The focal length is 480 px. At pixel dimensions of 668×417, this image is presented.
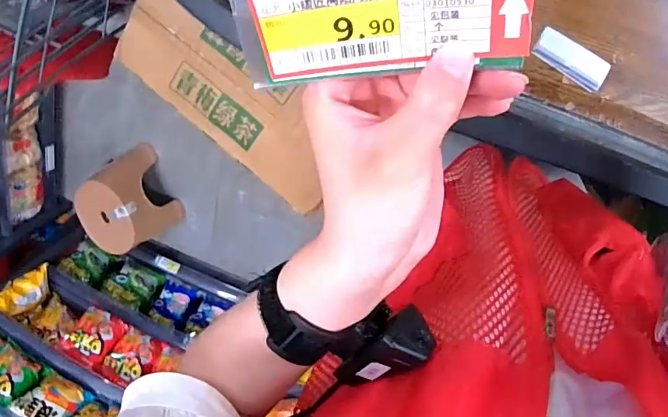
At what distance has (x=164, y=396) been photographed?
10.27 inches

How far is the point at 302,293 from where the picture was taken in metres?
0.237

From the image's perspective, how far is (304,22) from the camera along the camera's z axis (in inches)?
5.95

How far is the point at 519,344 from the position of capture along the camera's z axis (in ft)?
0.956

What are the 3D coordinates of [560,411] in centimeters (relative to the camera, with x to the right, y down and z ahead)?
(13.4, 12.5, 24.7)

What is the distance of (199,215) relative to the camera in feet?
5.439

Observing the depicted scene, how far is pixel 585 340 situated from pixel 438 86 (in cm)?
23.6

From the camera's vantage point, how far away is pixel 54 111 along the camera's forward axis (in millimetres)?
1536

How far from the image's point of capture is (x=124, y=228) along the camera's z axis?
141.4 centimetres

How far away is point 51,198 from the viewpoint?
5.462 ft

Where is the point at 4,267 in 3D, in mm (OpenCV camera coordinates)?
(-1314, 267, 1585)

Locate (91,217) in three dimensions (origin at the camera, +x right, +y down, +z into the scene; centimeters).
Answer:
(-79.8, 4.3, 144.4)

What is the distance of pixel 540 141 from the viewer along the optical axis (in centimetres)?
42.3

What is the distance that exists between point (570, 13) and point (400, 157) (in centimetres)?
47.1
